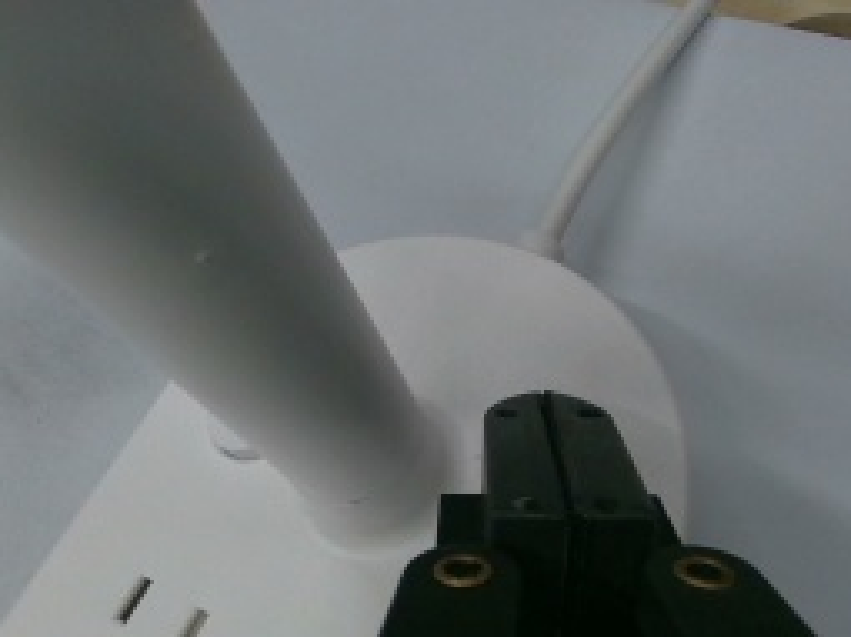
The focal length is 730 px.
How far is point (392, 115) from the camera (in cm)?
20.2
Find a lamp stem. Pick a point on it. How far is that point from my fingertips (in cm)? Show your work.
Where the fingertips would meet: pixel (523, 442), depth ≈ 11.2 cm
Lamp stem: pixel (141, 218), depth ≈ 5.2 cm
Forward = object depth - fingertip depth = 5.2 - 11.2 = -6.0 cm
Right of the fingertips ≈ -3.2 cm
Down from the fingertips ≈ -2.0 cm
Straight-line distance = √(forward² + right² + down²) = √((-6.0)² + (-3.2)² + (-2.0)²) = 7.1 cm
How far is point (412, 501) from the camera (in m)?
0.110
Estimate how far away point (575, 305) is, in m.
0.130
